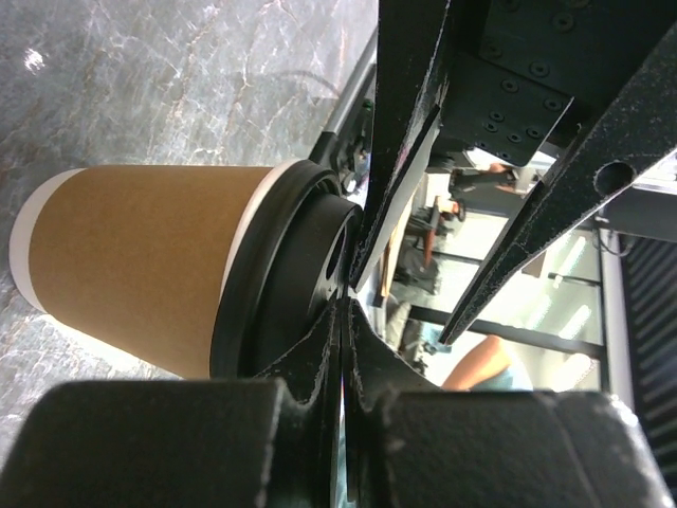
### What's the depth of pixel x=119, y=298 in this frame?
4.7 inches or so.

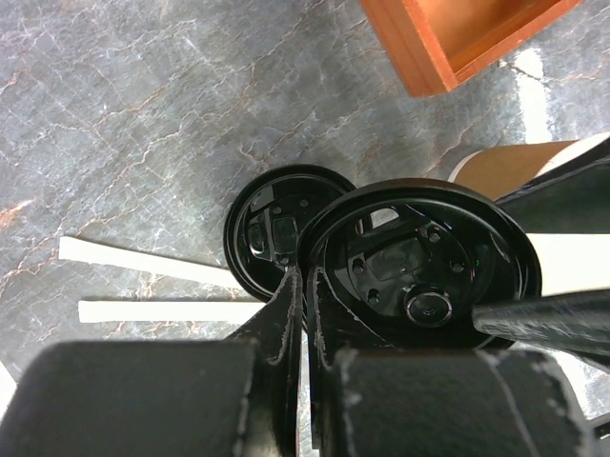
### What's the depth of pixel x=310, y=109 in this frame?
8.9 inches or so.

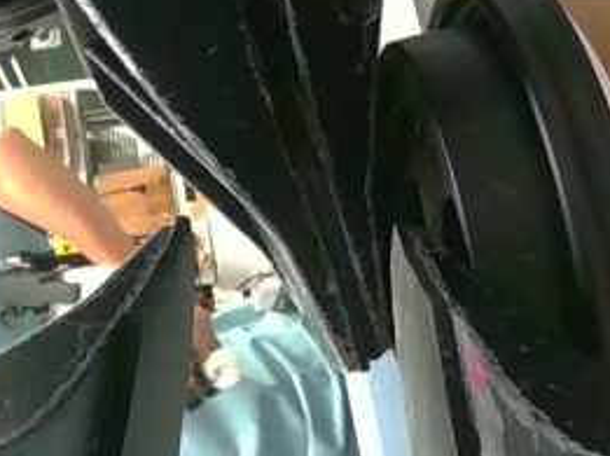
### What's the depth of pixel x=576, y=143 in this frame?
4.4 inches or so.

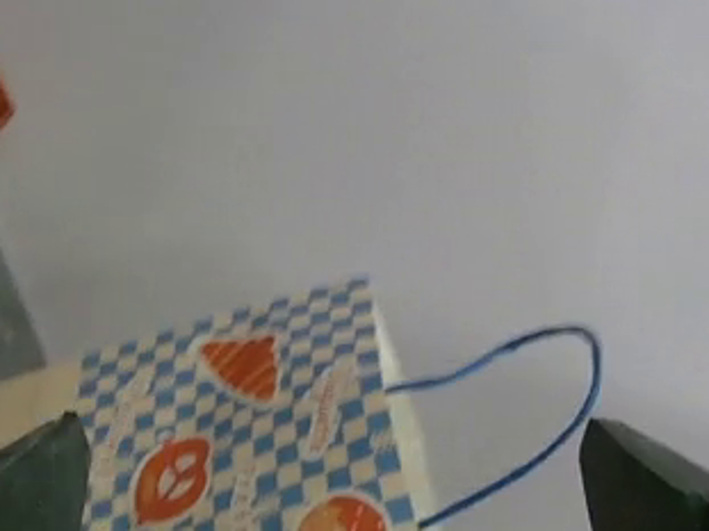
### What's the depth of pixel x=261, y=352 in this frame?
19.2 inches or so.

